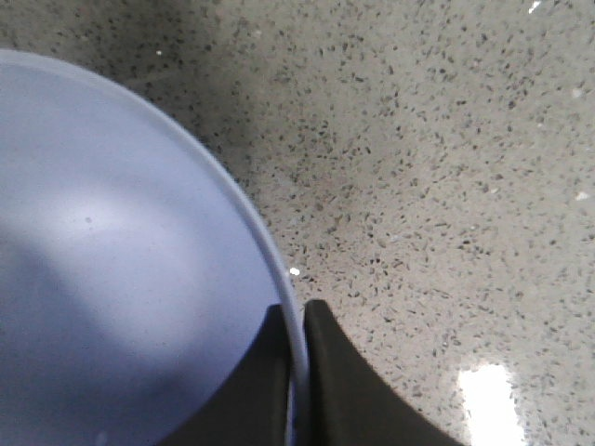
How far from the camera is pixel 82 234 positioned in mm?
158

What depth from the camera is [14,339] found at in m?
0.15

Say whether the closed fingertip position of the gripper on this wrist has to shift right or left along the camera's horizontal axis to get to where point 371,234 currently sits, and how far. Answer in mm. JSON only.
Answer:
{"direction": "right", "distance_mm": 28}

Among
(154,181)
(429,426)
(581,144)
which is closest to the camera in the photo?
(429,426)

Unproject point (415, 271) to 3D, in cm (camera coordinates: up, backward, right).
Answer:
(-2.4, -18.8, 4.7)

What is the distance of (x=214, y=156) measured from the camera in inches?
7.50

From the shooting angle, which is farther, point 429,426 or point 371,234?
point 371,234

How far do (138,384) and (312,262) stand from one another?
0.08 metres

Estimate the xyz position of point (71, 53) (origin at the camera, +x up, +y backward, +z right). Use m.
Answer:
(0.067, -0.193, -0.097)

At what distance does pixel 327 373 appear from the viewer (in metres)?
0.08

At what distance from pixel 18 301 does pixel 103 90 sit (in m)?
0.08

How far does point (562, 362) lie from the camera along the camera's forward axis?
0.609 feet

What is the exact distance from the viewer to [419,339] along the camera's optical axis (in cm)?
18.8

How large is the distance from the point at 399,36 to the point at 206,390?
153 millimetres

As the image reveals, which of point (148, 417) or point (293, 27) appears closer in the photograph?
point (148, 417)

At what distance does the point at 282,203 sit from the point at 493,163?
0.286ft

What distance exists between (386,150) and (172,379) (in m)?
0.12

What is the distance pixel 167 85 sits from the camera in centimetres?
19.1

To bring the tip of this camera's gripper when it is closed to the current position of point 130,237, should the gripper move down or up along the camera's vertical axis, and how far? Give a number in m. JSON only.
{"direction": "up", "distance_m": 0.024}

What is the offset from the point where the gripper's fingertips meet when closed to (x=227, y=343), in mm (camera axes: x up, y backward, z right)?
(-11, -34, -25)

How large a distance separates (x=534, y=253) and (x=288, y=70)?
0.12 metres

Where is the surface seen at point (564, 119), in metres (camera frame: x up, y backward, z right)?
(0.038, -0.184, 0.106)

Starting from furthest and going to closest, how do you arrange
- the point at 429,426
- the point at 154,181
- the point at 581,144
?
the point at 581,144 → the point at 154,181 → the point at 429,426

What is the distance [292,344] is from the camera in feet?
0.30

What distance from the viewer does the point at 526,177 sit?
0.607 feet

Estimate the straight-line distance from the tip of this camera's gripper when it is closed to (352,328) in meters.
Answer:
0.08

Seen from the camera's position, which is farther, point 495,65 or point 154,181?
point 495,65
